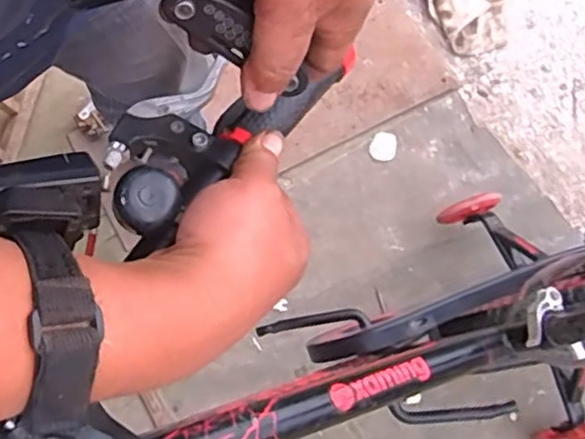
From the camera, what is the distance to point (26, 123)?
3.923 ft

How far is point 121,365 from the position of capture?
239mm

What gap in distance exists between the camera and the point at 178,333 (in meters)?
0.254

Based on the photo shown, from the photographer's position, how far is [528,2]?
152.4 cm

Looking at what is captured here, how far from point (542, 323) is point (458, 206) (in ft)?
1.833

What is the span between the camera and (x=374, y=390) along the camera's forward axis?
589 mm

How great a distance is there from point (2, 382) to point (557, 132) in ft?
4.419

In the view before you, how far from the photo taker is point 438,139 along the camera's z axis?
4.421ft

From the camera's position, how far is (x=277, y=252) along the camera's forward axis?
0.310 metres

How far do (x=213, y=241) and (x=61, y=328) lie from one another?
3.42 inches

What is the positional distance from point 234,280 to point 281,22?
0.113 m

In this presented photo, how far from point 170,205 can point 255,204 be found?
0.042 metres

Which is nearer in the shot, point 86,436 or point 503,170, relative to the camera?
point 86,436

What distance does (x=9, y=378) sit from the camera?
0.689 ft

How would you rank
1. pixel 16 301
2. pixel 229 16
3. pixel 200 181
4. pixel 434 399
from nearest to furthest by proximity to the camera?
pixel 16 301
pixel 229 16
pixel 200 181
pixel 434 399

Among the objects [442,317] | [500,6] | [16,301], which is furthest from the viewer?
[500,6]

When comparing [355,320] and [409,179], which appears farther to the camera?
[409,179]

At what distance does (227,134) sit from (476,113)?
43.32 inches

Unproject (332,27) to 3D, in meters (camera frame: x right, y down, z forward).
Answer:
(0.018, -0.091, 0.314)

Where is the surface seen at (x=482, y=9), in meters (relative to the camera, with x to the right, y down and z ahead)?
(0.386, -0.444, 1.443)

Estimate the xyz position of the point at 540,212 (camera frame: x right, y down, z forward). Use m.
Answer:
(0.442, -0.018, 1.322)

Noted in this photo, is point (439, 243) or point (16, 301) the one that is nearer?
point (16, 301)

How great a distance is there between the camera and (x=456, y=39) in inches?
56.32
